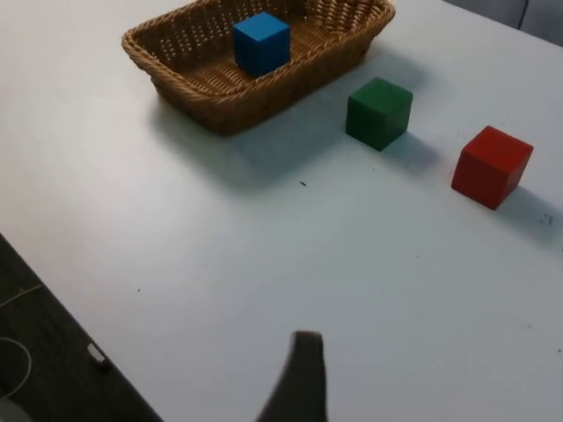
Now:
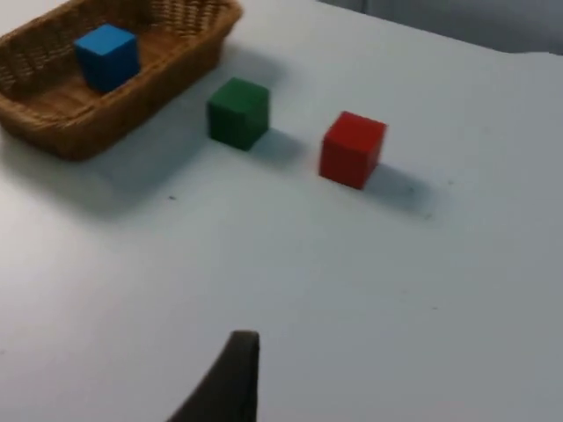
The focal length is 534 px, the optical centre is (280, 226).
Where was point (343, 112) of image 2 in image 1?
[487, 127]
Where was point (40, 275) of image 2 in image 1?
[176, 235]
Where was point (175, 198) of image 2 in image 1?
[306, 184]
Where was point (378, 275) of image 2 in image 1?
[500, 297]
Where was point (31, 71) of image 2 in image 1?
[190, 47]
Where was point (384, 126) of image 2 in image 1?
[530, 147]
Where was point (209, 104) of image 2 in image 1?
[350, 100]
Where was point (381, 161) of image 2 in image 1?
[520, 183]
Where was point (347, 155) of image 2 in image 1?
[487, 170]
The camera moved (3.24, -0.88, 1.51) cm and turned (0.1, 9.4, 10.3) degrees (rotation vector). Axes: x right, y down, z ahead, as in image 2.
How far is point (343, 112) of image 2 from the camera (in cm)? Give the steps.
In image 1: (487, 127)
Lens distortion: small
Corrected for the turn = (487, 127) rotated by (-0.1, -9.4, -10.3) degrees = (372, 106)
Parallax in x = 372 - 343 = 29 px
Pixels from centre = 372 - 280 = 92 px
Depth = (focal length × move right - pixels from centre × move ahead) / parallax = (534 × 3.24 - 92 × 1.51) / 29 = (1730.16 - 138.92) / 29 = 1591.24 / 29 = 54.9 cm
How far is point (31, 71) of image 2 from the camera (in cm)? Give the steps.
In image 1: (190, 47)
Lens distortion: small
Corrected for the turn = (190, 47) rotated by (-0.1, -9.4, -10.3) degrees = (64, 67)
Parallax in x = 64 - 31 = 33 px
Pixels from centre = 64 - 280 = -216 px
Depth = (focal length × move right - pixels from centre × move ahead) / parallax = (534 × 3.24 - (-216) × 1.51) / 33 = (1730.16 - (-326.16)) / 33 = 2056.32 / 33 = 62.3 cm
